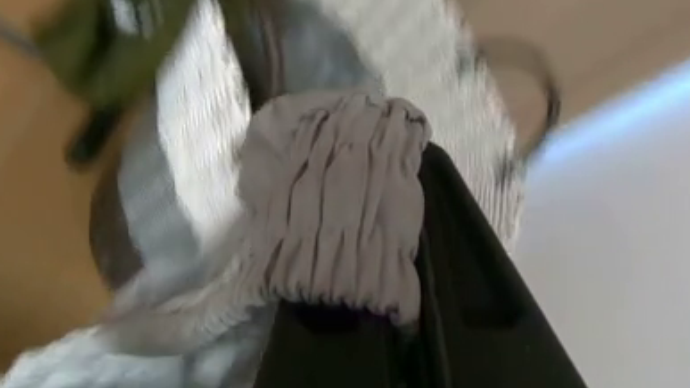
(1) Give me the depth of pixel (x=637, y=219). No need to be exact.
Solution: 86 centimeters.
(2) How far is pixel (x=516, y=84) located from pixel (x=583, y=75)? No need to be exact.
Solution: 13 centimeters.
(3) What's the camera depth reading for pixel (x=555, y=225)? No need to be exact.
Solution: 97 centimeters.
